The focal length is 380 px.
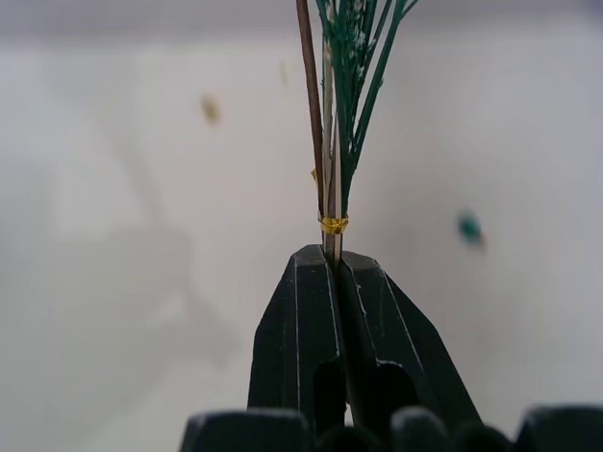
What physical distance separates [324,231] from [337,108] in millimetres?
29

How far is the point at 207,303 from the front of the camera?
19.6 centimetres

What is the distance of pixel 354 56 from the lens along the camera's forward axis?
86 millimetres

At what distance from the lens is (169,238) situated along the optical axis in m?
0.21

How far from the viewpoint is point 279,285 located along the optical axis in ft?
0.26

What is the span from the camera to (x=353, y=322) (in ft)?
0.23

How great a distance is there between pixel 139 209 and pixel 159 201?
0.01 metres

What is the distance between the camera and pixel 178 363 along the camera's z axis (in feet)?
0.60

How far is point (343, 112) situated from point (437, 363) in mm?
55

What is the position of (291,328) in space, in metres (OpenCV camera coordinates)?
(-0.002, 0.018, 0.066)

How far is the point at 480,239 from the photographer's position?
22.2 cm

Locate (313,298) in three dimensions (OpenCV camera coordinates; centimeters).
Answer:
(0.2, 1.4, 7.2)

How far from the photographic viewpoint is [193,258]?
8.12 inches

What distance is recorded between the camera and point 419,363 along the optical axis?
6.2cm

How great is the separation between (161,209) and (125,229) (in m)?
0.02

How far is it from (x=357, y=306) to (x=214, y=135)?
0.655ft

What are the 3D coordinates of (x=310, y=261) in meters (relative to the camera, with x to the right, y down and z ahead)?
(0.002, 0.008, 0.083)
